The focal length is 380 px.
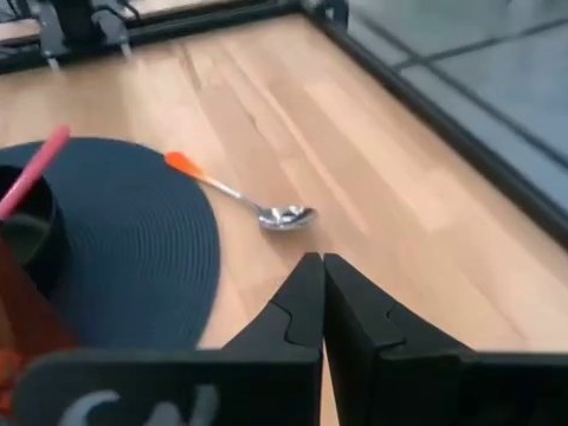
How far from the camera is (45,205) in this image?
373 mm

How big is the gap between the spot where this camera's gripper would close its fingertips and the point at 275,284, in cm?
23.7

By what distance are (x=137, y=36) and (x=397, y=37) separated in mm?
1941

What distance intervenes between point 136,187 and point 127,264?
0.332ft

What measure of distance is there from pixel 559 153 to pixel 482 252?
1565 millimetres

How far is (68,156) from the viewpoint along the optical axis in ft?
1.50

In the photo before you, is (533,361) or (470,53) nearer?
(533,361)

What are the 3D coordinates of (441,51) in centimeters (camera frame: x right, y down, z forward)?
(87.6, -89.6, 209.0)

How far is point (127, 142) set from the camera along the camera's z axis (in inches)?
18.59

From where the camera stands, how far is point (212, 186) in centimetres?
42.4

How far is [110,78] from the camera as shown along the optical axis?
581 millimetres

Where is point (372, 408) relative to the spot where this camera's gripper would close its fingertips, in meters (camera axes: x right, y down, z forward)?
(0.003, 0.016, -0.045)

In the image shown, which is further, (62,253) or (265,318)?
(62,253)

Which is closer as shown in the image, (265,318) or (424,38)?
(265,318)

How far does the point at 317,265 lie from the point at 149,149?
1.370 feet

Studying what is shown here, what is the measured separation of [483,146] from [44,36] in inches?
26.28

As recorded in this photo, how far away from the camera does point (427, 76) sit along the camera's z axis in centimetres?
195.5

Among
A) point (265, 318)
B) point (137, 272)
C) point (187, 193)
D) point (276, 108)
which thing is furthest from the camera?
point (276, 108)

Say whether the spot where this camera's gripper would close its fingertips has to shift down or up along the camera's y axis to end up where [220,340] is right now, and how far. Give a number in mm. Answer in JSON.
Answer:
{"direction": "down", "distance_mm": 84}

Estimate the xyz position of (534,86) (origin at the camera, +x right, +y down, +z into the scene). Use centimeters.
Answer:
(125.2, -63.0, 187.5)

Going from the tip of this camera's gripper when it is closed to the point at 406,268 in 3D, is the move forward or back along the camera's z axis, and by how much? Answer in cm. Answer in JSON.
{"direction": "forward", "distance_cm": 24.1}

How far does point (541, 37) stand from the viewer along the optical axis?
7.245 feet

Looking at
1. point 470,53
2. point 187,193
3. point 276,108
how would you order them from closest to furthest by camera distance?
point 187,193
point 276,108
point 470,53

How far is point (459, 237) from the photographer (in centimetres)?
37.4

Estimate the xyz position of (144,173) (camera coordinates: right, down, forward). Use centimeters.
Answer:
(-15.9, -4.5, 43.6)

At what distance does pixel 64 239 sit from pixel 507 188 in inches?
17.84

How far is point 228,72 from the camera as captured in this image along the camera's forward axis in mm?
589
